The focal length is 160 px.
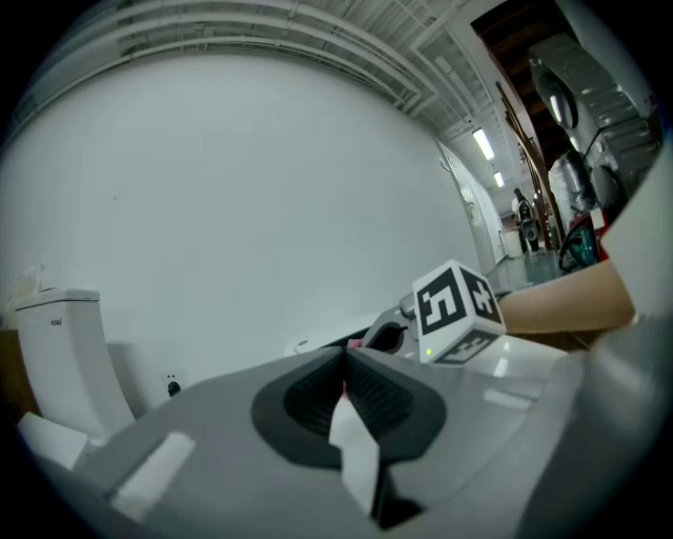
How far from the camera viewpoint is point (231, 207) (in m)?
0.45

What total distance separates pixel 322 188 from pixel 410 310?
0.62 metres

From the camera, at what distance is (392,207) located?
0.82 meters

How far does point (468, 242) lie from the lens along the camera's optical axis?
1395 mm

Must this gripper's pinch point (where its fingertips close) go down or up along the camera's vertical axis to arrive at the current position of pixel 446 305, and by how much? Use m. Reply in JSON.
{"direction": "up", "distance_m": 0.022}

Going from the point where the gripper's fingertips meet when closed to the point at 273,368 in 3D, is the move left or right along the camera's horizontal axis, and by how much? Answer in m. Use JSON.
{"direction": "left", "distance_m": 0.043}

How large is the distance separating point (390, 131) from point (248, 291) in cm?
157.7

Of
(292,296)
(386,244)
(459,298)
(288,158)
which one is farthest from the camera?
(386,244)

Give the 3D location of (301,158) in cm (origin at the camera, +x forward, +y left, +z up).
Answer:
(60.5, 17.2, 48.1)

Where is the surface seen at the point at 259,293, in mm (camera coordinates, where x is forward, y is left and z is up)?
(447, 246, -76)

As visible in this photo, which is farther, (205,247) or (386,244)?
(386,244)

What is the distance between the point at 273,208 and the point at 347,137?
2.247ft

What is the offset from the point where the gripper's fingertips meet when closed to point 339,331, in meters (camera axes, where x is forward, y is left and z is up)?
(0.284, 0.012, -0.110)

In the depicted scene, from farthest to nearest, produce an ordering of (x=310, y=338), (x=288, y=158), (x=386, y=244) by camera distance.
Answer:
(x=386, y=244)
(x=288, y=158)
(x=310, y=338)

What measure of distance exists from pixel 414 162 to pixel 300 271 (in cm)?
133.6

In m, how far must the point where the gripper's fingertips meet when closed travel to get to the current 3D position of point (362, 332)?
0.26

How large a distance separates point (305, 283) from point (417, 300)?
0.41 meters

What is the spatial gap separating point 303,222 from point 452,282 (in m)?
0.53

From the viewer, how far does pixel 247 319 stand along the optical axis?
418 mm

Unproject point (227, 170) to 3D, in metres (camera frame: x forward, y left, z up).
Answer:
(0.452, 0.411, 0.358)

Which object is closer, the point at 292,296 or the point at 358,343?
the point at 358,343

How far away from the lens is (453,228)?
1235 millimetres

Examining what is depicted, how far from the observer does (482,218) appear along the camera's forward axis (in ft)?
6.77

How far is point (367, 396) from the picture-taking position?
7.8 centimetres

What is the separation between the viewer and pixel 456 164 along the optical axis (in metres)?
2.03

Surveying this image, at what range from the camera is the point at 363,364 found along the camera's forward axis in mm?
86
